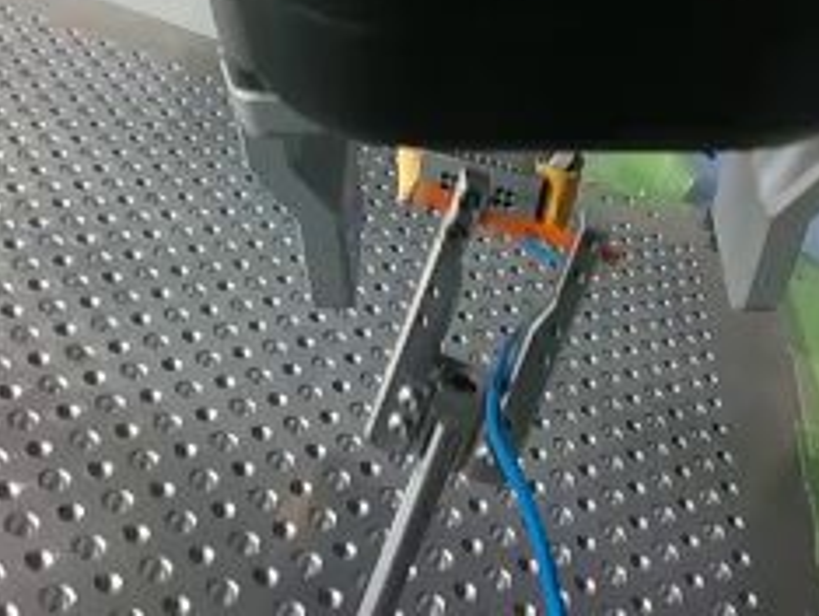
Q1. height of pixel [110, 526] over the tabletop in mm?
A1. Approximately 0 mm.

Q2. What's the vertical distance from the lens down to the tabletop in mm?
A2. Approximately 245 mm.

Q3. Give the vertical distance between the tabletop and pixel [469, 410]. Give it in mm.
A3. Approximately 118 mm.

